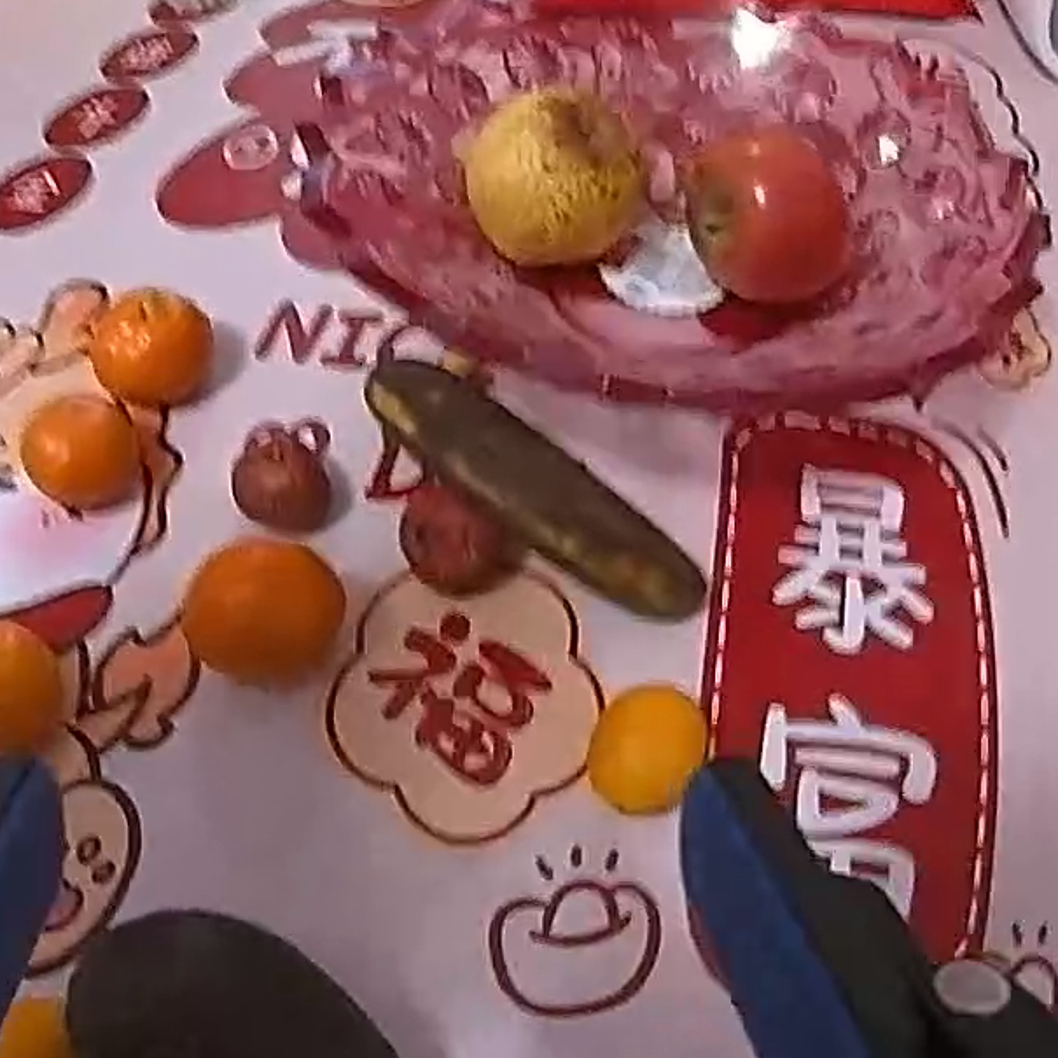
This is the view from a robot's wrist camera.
Would pushing the red apple to the left, as seen from the camera, move it toward the orange @ (x=264, y=612)? yes
If the image's left-right axis were reversed, which side of the orange @ (x=264, y=612) would the red apple be on: right or left? left
